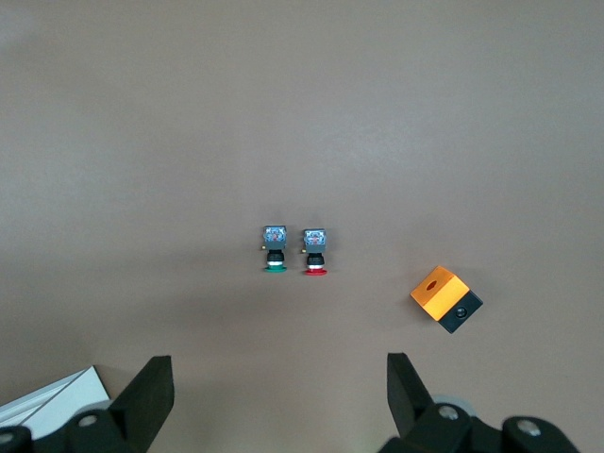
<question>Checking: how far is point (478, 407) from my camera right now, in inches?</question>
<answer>26.3 in</answer>
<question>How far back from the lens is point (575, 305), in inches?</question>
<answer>25.1 in</answer>
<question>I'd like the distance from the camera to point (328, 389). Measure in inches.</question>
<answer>26.3 in</answer>
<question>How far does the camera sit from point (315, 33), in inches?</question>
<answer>23.1 in</answer>
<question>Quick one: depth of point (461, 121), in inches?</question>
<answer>23.7 in</answer>
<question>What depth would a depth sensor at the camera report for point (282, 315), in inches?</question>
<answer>25.6 in</answer>
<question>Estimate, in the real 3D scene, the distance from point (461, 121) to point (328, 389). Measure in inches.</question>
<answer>20.6 in</answer>
